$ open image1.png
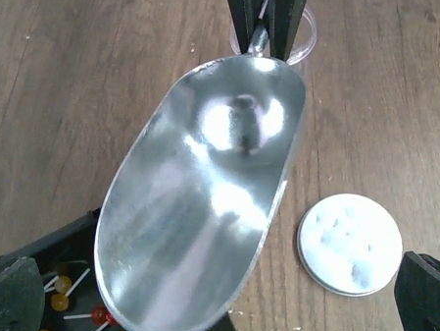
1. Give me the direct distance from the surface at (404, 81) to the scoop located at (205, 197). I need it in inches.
12.9 in
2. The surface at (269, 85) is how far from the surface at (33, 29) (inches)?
17.7 in
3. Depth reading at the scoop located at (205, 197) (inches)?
5.6 in
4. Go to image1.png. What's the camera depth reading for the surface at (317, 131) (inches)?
14.9 in
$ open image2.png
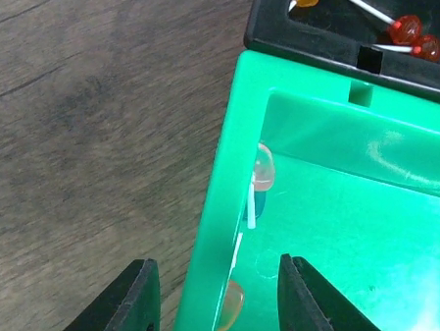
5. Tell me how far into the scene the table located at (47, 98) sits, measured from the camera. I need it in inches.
6.8 in
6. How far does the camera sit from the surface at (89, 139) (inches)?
6.8 in
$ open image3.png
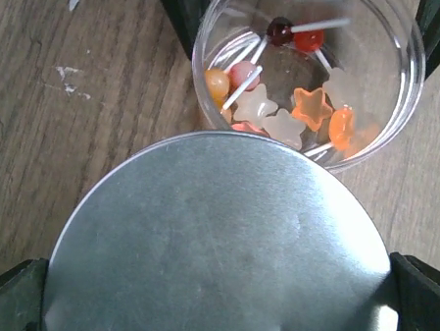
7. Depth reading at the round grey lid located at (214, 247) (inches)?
3.5 in
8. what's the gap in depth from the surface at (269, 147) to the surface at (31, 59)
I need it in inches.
4.0 in
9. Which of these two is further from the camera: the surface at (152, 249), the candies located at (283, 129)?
The candies located at (283, 129)
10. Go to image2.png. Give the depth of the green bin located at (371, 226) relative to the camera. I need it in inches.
7.1 in
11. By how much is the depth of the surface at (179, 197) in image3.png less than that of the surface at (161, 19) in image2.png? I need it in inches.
3.7 in
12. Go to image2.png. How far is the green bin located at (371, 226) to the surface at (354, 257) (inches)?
0.7 in
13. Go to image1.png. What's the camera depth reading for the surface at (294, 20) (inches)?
6.6 in
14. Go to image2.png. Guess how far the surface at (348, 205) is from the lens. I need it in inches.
7.1 in
